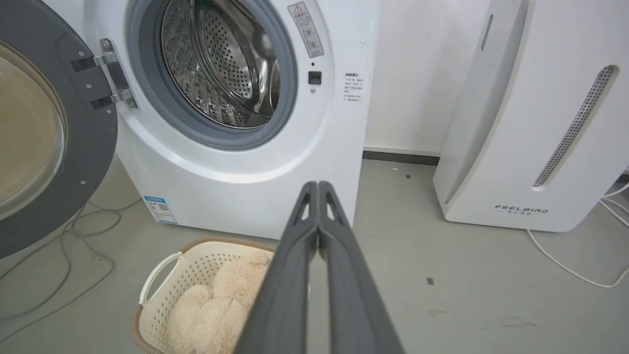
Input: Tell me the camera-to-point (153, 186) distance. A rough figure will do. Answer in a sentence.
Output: The distance between the lens and point (153, 186) is 65 centimetres.
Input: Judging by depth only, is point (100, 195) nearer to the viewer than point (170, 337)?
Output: No.
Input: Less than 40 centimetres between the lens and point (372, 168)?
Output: No.
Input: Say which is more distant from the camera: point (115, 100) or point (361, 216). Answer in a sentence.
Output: When point (115, 100) and point (361, 216) are compared by camera distance, the farther is point (361, 216).
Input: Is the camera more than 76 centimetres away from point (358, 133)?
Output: No.
